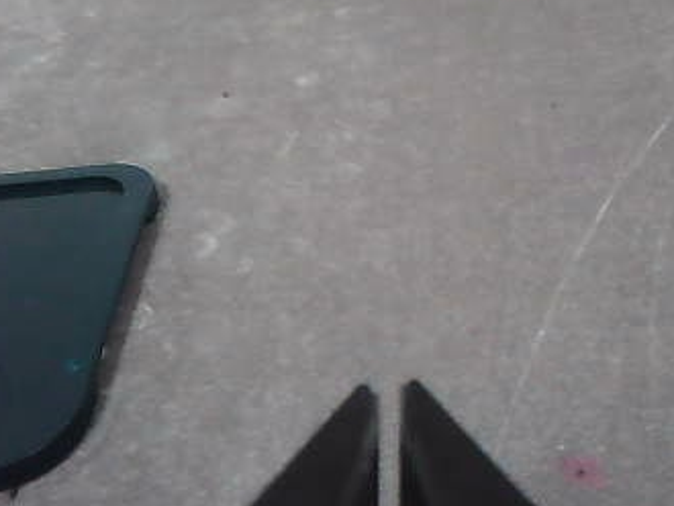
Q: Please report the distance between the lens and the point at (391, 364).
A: Its depth is about 29.5 cm.
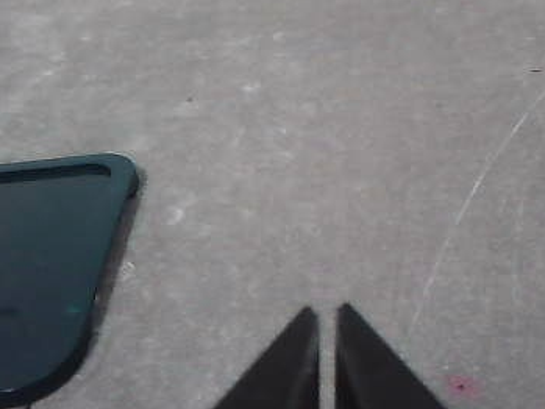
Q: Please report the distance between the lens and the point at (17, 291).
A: Its depth is about 32.2 cm.
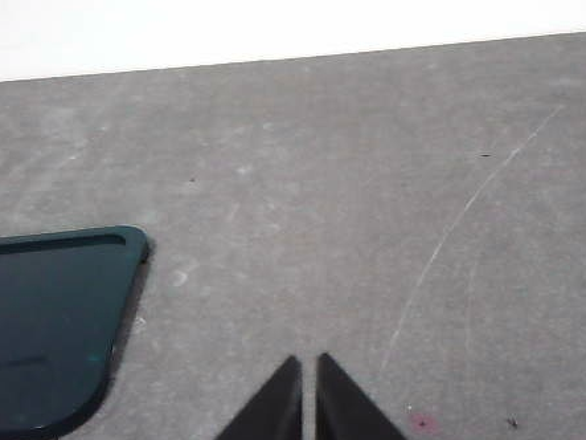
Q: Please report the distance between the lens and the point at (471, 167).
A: Its depth is about 44.2 cm.
